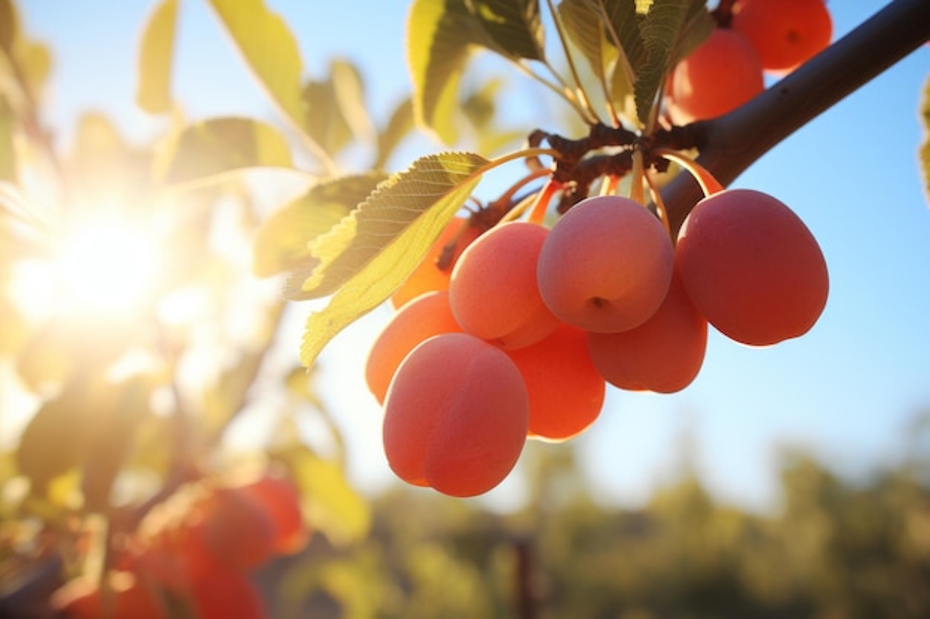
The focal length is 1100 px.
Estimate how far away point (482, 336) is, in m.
0.30
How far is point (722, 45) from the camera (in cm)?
40.0
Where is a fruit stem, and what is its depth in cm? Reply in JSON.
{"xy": [691, 169], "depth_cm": 32.1}
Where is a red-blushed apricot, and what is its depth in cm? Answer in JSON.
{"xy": [455, 416], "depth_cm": 29.5}
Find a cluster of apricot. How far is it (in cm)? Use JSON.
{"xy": [575, 324], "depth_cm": 29.4}
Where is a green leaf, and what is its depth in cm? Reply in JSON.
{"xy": [384, 242], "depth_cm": 31.2}
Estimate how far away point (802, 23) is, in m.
0.41
